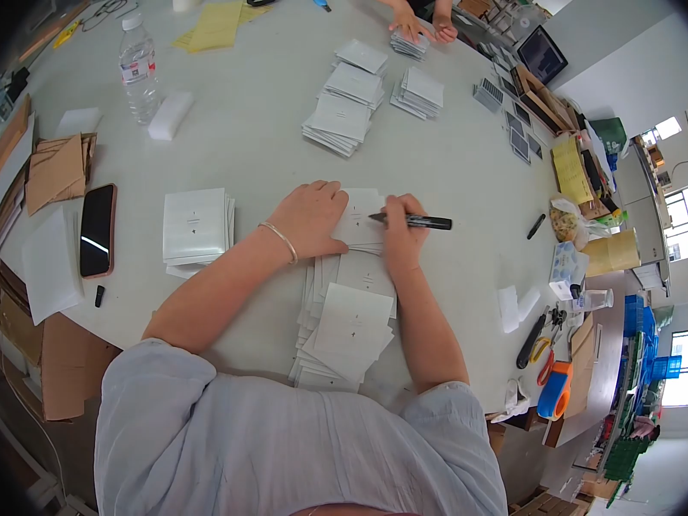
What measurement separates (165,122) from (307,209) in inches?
12.68

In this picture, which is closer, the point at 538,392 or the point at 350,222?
the point at 350,222

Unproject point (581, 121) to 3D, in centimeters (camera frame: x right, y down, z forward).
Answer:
(106.1, -62.4, 70.1)

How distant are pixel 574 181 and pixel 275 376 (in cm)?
95.7

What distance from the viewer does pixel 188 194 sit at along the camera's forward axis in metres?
0.31

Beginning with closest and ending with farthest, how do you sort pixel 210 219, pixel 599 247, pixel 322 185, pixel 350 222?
pixel 210 219
pixel 322 185
pixel 350 222
pixel 599 247

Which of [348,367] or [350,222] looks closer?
[348,367]

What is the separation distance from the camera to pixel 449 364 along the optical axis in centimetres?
34.2

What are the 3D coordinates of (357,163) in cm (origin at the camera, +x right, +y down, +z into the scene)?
(2.3, -16.4, 43.7)

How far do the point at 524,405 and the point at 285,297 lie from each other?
55.4 centimetres

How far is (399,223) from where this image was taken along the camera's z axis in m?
0.33

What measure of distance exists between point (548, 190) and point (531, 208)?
0.15 meters

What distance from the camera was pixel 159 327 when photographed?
250 mm

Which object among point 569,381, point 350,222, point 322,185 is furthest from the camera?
point 569,381

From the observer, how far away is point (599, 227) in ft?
1.65

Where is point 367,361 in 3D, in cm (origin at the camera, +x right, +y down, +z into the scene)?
(3.1, 14.0, 34.0)

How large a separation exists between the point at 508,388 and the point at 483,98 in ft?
2.52

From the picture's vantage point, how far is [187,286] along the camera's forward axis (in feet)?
0.87

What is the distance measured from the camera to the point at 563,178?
2.051 ft

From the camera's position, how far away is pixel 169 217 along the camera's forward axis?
29.5cm

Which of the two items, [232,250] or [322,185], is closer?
[232,250]

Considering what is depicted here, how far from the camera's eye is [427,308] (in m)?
0.35

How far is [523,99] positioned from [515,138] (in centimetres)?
27.7
